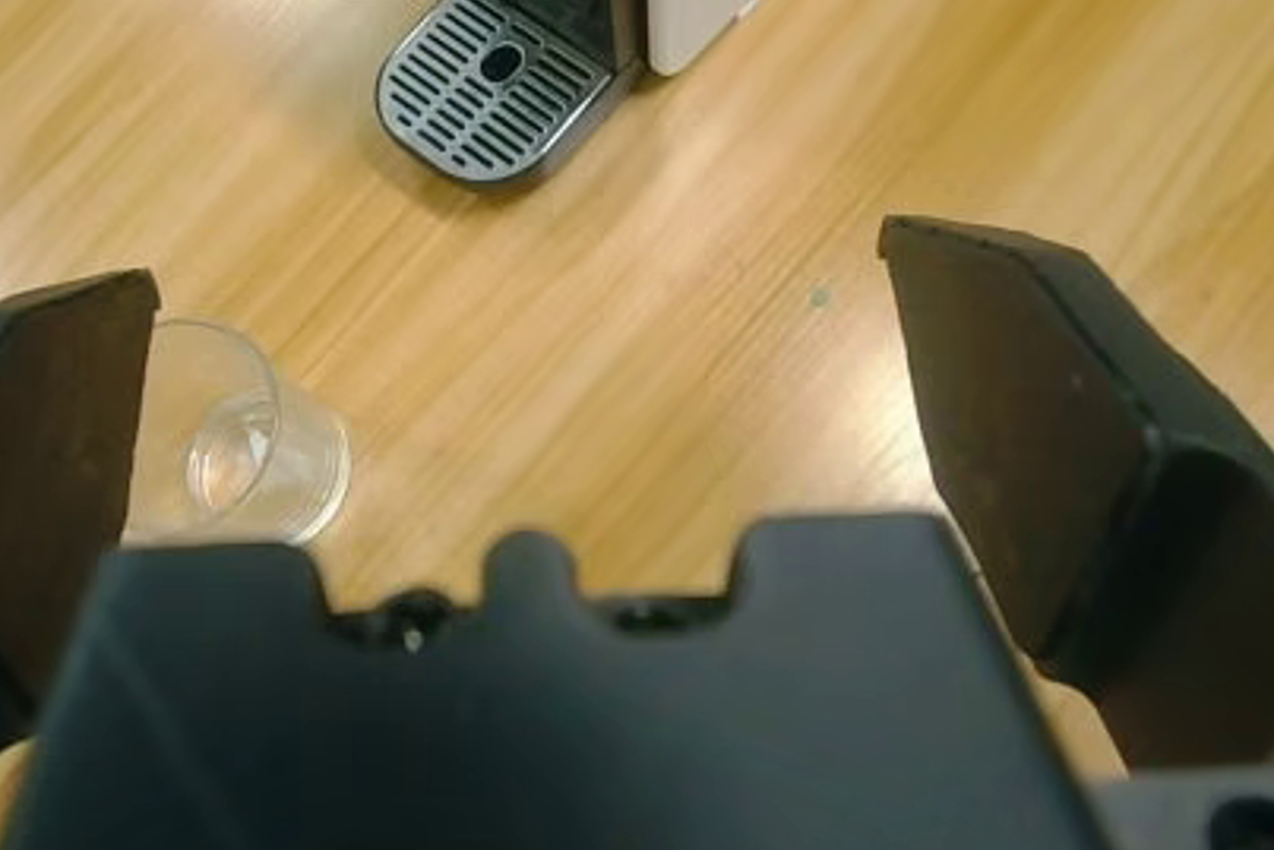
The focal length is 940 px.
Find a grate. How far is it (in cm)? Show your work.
Position in the image: (485, 90)
Opposite edges: (440, 165), (534, 23)
Apparent size = sqrt((534 - 440)^2 + (165 - 23)^2) = 170 px
Real size: about 7.3 cm
Distance = focal length * real size / apparent size = 940 * 7.3 / 170 = 40.4 cm
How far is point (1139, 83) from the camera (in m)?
0.370
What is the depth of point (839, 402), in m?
0.350
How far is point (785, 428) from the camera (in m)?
0.350
